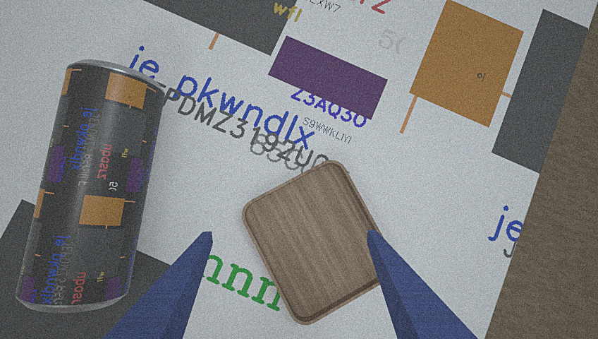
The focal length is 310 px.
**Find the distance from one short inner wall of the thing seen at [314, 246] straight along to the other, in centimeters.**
8.4

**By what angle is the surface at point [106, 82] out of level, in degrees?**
17

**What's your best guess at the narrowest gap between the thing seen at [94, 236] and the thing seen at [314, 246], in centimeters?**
6.0

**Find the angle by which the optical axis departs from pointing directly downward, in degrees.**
7

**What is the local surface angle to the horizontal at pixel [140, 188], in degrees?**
85

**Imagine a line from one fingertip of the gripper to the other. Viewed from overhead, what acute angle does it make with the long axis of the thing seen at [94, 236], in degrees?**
82

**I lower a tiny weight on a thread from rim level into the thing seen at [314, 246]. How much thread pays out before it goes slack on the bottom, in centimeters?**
0.9

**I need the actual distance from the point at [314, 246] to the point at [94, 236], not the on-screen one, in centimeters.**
12.9

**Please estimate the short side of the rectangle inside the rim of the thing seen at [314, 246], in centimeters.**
7.3

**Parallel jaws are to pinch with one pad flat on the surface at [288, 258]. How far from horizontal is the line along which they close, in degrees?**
90

